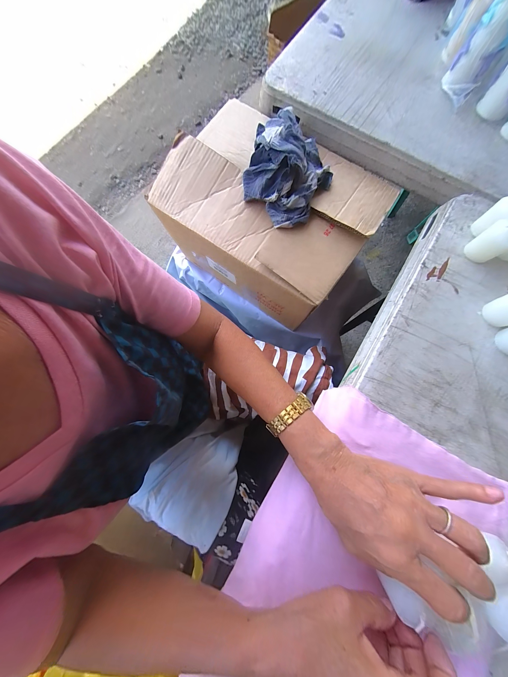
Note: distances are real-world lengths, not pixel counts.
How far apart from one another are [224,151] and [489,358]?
21.07 inches

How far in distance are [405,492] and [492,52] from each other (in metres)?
0.643

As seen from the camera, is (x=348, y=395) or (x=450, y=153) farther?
(x=450, y=153)

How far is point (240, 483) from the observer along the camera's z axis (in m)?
0.422

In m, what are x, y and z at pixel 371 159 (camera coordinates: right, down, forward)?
(0.207, -0.316, 0.389)

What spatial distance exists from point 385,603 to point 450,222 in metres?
0.460

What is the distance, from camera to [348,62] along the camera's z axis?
401 mm

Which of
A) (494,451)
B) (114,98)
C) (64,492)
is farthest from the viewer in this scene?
(114,98)

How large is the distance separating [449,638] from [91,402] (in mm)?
336

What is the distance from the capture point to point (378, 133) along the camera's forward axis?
1.226 feet

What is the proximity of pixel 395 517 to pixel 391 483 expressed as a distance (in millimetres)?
25

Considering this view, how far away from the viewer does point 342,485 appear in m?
0.195

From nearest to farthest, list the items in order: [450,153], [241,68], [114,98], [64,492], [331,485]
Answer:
[64,492] → [331,485] → [450,153] → [114,98] → [241,68]

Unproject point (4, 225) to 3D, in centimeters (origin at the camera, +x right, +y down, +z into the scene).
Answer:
(-13.7, -6.2, 12.1)

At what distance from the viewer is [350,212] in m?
0.367

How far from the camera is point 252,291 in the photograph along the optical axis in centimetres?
48.2

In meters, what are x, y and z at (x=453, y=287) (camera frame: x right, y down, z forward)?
(0.272, -0.069, 0.300)

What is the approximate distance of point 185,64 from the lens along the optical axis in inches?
70.79

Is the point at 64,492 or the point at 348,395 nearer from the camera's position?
the point at 64,492

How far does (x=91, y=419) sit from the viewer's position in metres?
0.165

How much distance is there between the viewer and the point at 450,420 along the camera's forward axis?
0.261m

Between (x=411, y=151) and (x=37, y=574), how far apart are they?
694 millimetres

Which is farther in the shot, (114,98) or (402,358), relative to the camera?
(114,98)
